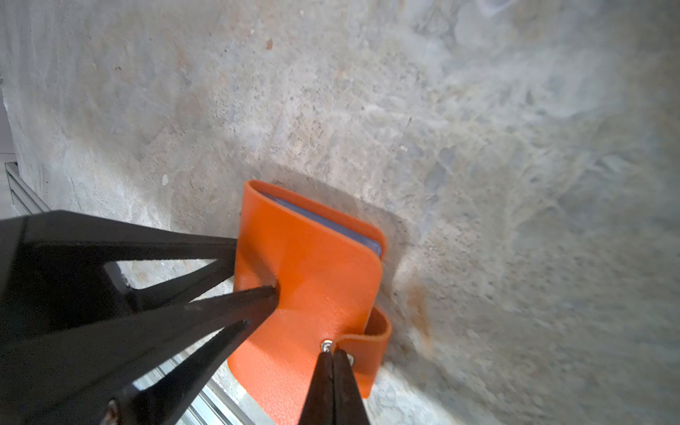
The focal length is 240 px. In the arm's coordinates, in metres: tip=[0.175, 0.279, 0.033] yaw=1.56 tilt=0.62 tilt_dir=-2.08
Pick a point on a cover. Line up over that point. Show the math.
Cover: at (320, 287)
Spot straight below the gripper: (350, 335)
Gap right in the image: about -0.006 m
Gap up in the image: about 0.028 m
Image right, in the arm's axes = (cos(yaw), sin(yaw)) = (cos(1.56), sin(1.56)) = (0.011, 1.000)
Image up, in the arm's axes = (-sin(yaw), cos(yaw)) = (-1.000, 0.011)
Move = gap right * image right + gap up * image up = -0.006 * (0.011, 1.000) + 0.028 * (-1.000, 0.011) = (-0.028, -0.006) m
Target = tip + move = (0.175, 0.279) + (-0.028, -0.006) = (0.147, 0.273) m
Length of the move = sqrt((-0.028)^2 + (-0.006)^2) = 0.029 m
Lined up before the move (within 0.02 m)? 0.029 >= 0.02, so no
